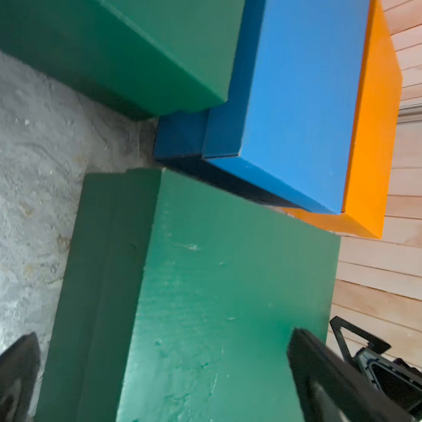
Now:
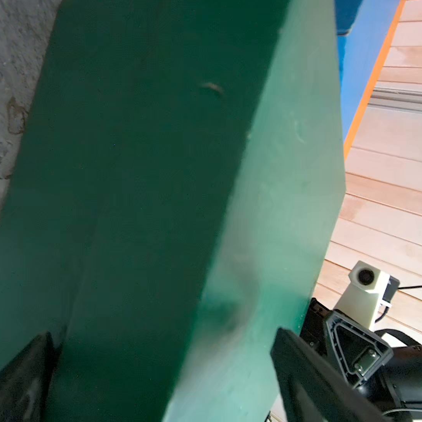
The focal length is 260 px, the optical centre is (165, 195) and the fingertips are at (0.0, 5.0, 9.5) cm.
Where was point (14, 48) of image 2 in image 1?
[58, 210]
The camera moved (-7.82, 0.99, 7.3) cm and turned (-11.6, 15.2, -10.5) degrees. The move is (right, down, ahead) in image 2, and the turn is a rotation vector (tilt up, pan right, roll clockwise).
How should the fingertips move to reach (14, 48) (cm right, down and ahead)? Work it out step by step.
Match in image 1: (58, 210)
Lens distortion: small, but non-square pixels can throw off triangulation
Depth by eye ≈ 11.9 cm
Right of the camera ≈ -6.9 cm
Down from the camera ≈ -6.3 cm
From the fingertips = (right, down, depth) − fingertips = (-6.9, -6.3, 11.9) − (0.0, 5.0, 9.5) = (-6.9, -11.3, 2.4) cm
Would the fingertips close on that exact spot? no
